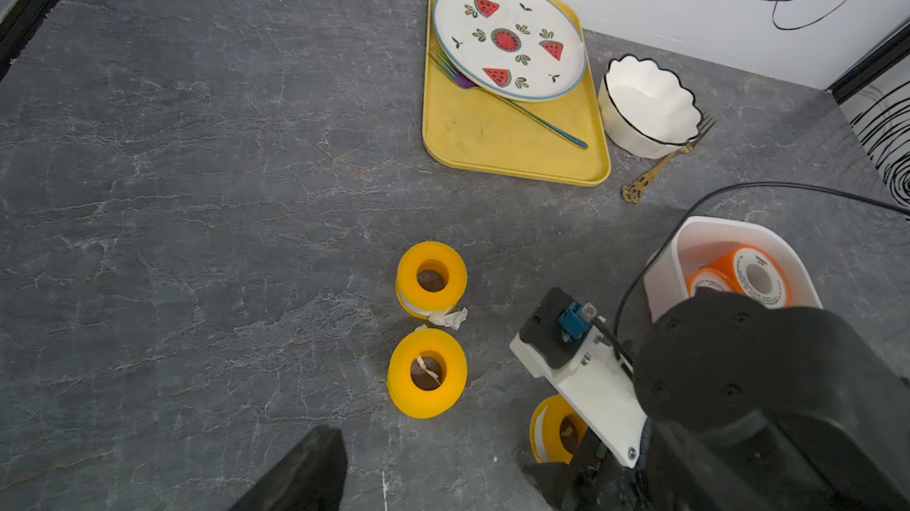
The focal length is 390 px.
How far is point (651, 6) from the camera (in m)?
0.597
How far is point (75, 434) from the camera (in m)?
0.236
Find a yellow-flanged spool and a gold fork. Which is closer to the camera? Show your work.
Yellow-flanged spool: pixel (435, 257), depth ≈ 32.9 cm
Gold fork: pixel (634, 190), depth ≈ 46.3 cm
Compare the depths: 32.9 < 46.3
Closer to the camera: yellow-flanged spool
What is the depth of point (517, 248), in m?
0.384
